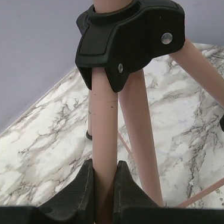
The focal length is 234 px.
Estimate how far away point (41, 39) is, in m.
0.533
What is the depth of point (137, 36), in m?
0.112
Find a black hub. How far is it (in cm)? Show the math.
Pixel: (131, 36)
Opposite edges: (77, 68), (173, 1)
Span in pixels = sqrt((173 - 77)**2 + (68 - 1)**2) = 117 px
Real span ~ 5.7 cm
Distance from the camera = focal length * real span / span in pixels = 234 * 5.7 / 117 = 11.4 cm
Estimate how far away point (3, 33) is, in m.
0.463
